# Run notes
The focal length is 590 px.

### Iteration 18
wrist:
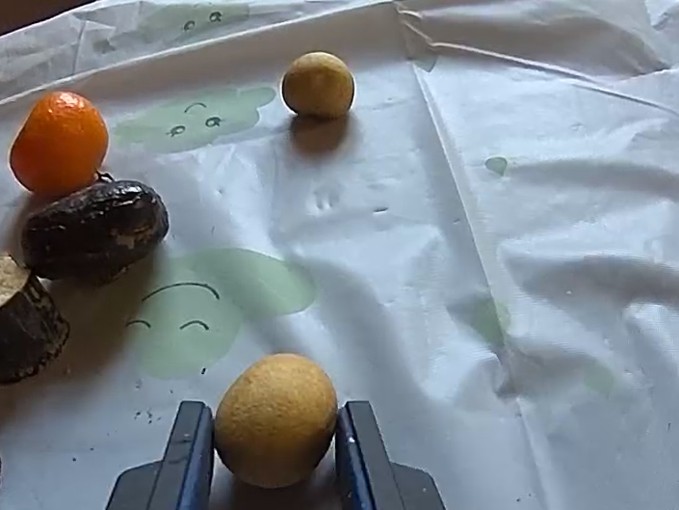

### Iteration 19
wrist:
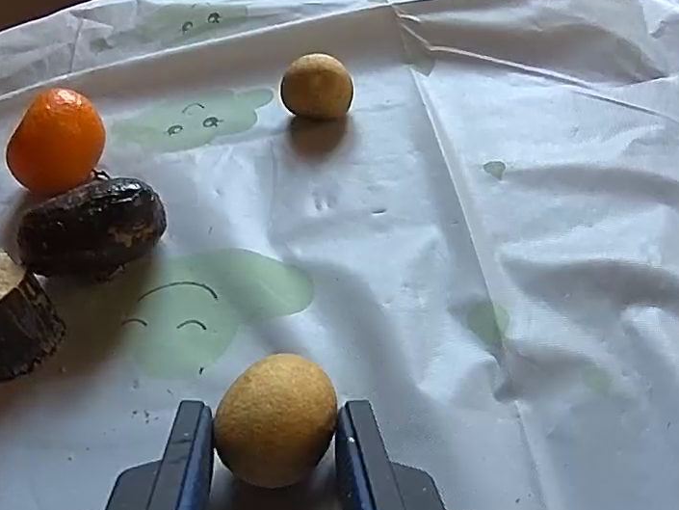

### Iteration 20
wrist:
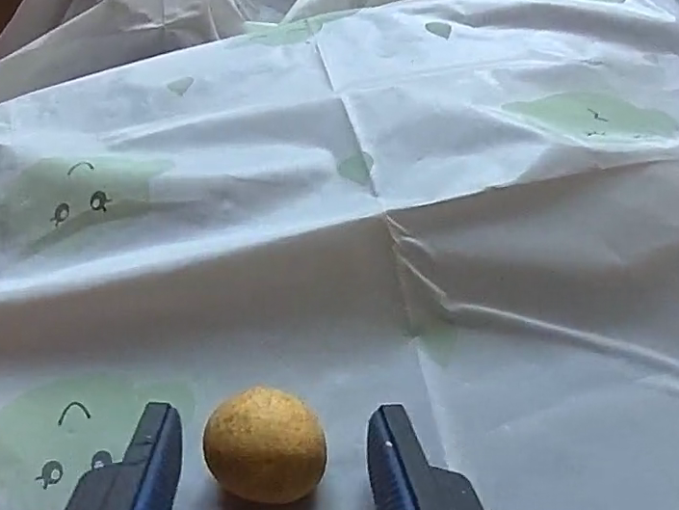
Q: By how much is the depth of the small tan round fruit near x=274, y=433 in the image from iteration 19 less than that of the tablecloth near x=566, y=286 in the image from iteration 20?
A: 0.028 meters
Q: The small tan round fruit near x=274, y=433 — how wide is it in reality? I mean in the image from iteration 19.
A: 0.024 meters
